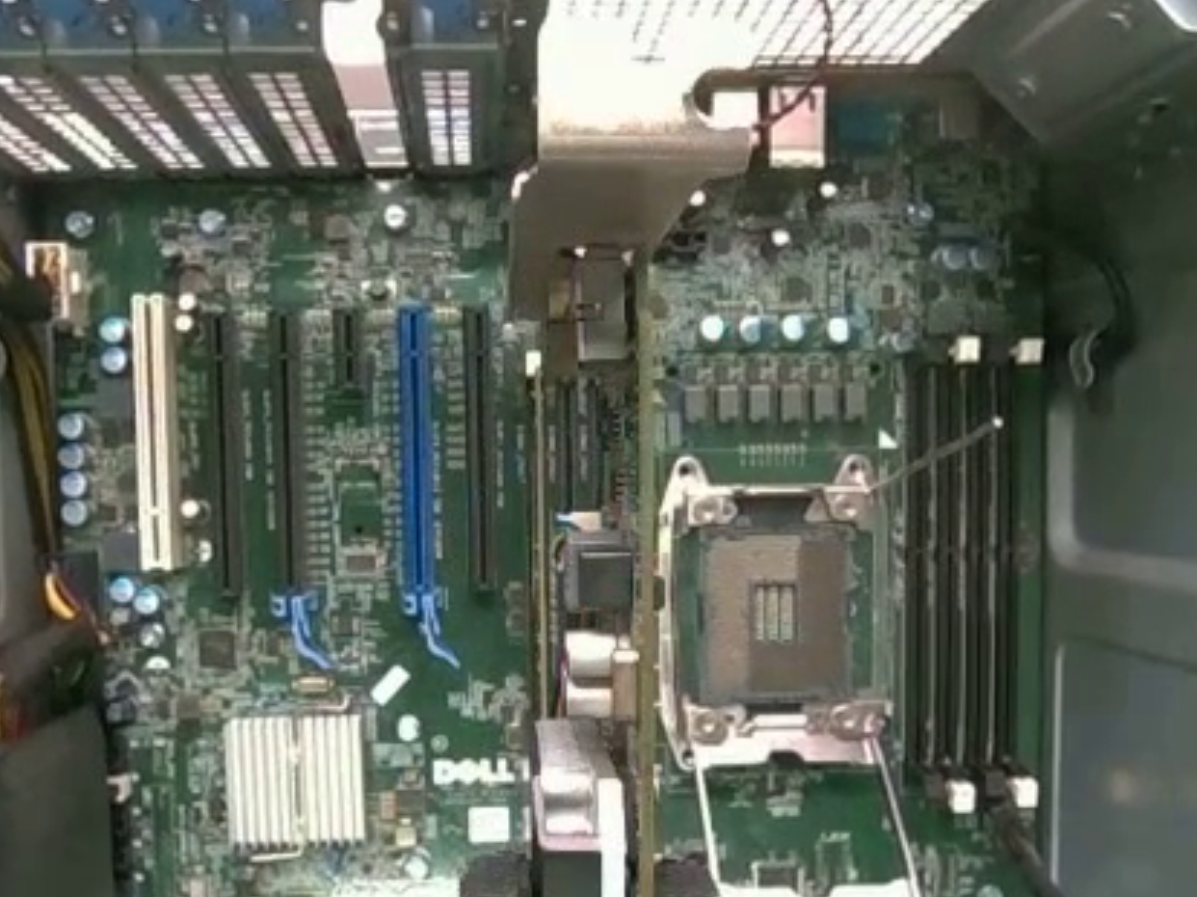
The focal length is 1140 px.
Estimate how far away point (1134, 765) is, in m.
0.330
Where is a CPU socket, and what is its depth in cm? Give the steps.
Pixel: (753, 559)
Edge pixels: (767, 485), (772, 757)
Size in pixels = √((772 - 767)² + (757 - 485)²) = 272 px
Actual size ≈ 8.8 cm
Distance from the camera = focal length × actual size / size in pixels = 1140 × 8.8 / 272 = 36.9 cm
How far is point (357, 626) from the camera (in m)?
0.370
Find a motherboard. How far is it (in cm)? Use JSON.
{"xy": [348, 522], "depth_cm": 36.9}
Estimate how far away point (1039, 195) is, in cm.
37.1
